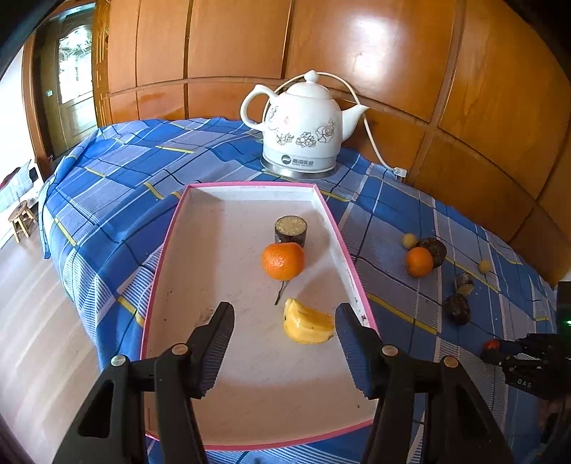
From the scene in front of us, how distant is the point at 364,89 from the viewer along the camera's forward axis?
376 millimetres

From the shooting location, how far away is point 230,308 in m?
0.110

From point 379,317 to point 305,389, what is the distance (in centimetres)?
10.7

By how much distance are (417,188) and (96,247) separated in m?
0.653

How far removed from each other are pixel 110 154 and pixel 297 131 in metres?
0.534

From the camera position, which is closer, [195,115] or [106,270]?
[106,270]

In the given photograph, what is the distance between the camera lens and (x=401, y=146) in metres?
0.421

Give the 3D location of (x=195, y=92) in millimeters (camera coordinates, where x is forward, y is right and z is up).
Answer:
(557, -300, 529)

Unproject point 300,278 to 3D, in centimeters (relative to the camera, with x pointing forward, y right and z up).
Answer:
(22.5, 1.7, -3.1)

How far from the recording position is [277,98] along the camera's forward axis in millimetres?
320

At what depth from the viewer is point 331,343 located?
179 mm

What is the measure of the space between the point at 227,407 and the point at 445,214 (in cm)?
51.3

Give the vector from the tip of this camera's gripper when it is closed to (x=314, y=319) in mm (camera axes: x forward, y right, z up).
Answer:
(34, 24, -21)

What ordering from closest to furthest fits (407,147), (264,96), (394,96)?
(394,96) → (407,147) → (264,96)

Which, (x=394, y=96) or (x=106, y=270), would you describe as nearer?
(x=106, y=270)

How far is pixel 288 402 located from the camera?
141 mm

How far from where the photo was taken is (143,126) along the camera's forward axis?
0.552 metres

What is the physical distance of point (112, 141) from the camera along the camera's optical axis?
0.475 meters

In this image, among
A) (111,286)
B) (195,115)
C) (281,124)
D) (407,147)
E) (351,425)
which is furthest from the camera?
(195,115)

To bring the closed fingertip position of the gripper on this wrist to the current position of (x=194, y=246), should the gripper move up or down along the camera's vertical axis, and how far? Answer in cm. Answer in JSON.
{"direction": "up", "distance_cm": 3.7}

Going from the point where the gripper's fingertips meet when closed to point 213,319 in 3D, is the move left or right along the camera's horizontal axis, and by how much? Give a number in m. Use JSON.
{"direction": "left", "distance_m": 0.033}

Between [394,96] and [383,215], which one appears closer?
[383,215]

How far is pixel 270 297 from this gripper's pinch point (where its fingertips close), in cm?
7.7

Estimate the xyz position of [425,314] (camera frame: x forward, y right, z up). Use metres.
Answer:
(0.213, 0.169, -0.078)

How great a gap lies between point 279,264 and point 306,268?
4.8 centimetres

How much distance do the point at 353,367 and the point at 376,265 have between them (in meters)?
0.197

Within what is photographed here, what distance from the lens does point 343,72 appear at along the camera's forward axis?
368mm
